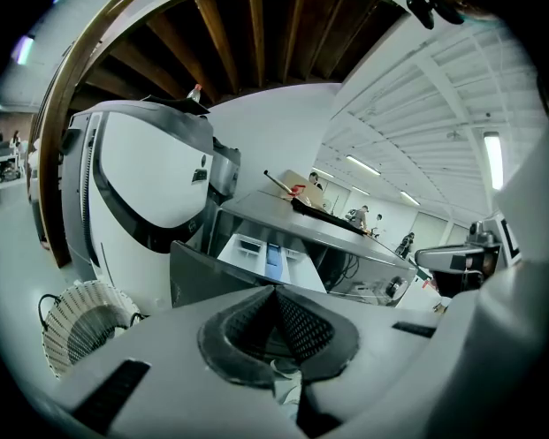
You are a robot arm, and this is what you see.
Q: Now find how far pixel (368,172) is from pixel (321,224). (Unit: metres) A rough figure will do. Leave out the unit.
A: 4.7
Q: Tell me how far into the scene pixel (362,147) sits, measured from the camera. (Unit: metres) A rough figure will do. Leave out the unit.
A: 2.6
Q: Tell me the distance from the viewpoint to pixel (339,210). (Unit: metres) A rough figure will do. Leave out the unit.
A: 5.2
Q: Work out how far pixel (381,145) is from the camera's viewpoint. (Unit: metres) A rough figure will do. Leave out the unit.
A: 2.1
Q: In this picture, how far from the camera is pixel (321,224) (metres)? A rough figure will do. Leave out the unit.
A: 0.4
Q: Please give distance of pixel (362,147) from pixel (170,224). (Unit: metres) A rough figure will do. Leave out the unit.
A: 3.7
